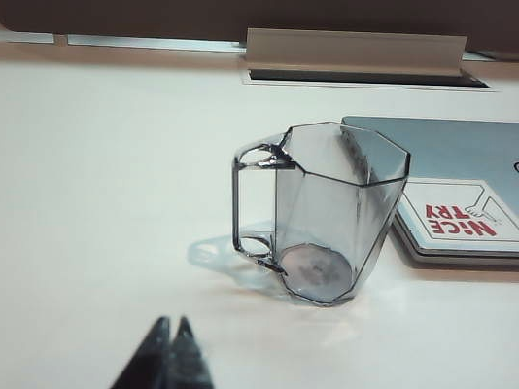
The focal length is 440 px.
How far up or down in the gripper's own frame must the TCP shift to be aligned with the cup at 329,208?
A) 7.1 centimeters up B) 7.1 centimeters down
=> B)
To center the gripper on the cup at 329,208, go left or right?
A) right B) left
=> A)
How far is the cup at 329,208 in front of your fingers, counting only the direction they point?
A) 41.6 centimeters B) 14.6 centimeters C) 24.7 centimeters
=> B)
